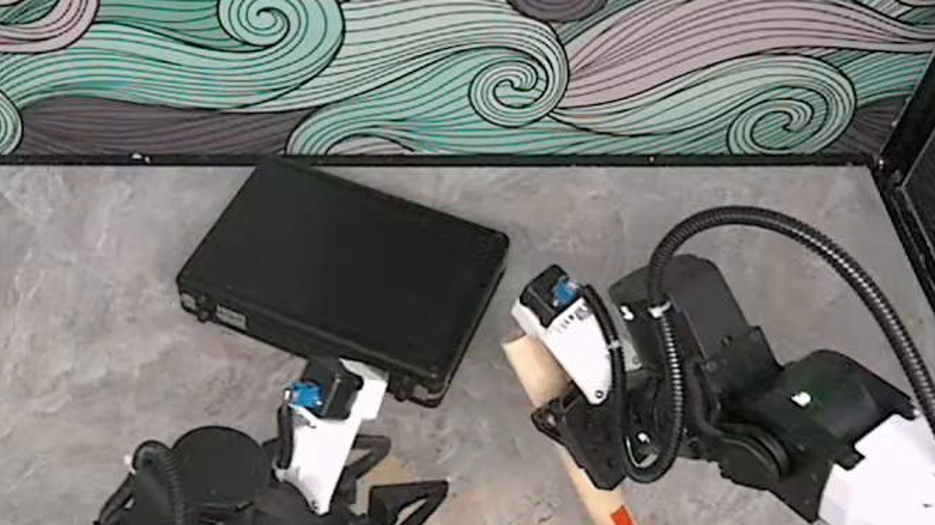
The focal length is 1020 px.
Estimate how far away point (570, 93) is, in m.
1.212
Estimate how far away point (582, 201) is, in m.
1.199
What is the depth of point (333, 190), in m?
1.136
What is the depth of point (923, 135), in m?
1.211
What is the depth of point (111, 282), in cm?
111.9
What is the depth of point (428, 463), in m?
0.978
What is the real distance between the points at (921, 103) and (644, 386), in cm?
75.2
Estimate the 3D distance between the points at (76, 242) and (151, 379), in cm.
21.0
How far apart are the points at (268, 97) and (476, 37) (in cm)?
25.6
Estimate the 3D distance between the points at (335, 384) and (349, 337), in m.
0.383
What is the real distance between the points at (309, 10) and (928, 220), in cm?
78.1
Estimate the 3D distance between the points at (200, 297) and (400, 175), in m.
0.318
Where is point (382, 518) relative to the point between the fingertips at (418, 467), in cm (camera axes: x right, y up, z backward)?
-2.7, -1.4, 8.2
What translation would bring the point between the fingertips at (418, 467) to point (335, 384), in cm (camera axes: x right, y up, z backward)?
-5.6, 7.4, 10.9
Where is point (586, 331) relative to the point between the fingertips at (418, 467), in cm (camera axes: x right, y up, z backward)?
11.2, 9.9, 3.0
